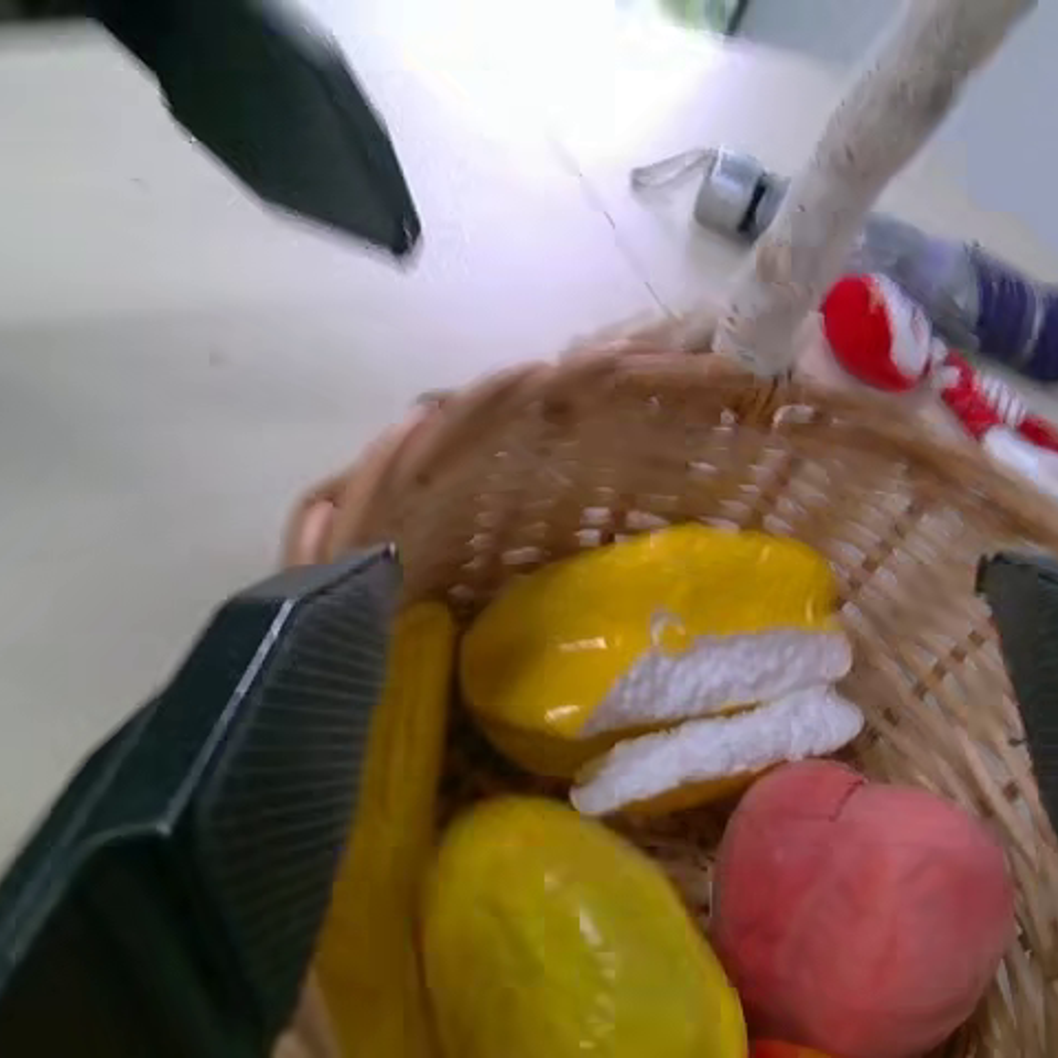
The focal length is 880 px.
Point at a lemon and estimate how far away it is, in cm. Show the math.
Location: (563, 946)
Opposite edges: (424, 927), (695, 927)
Size in pixels = 695 - 424 = 271 px
Real size: about 4.9 cm
Distance = focal length * real size / size in pixels = 880 * 4.9 / 271 = 15.9 cm
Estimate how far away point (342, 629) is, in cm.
8.1
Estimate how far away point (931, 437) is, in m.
0.217
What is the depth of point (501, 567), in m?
0.213
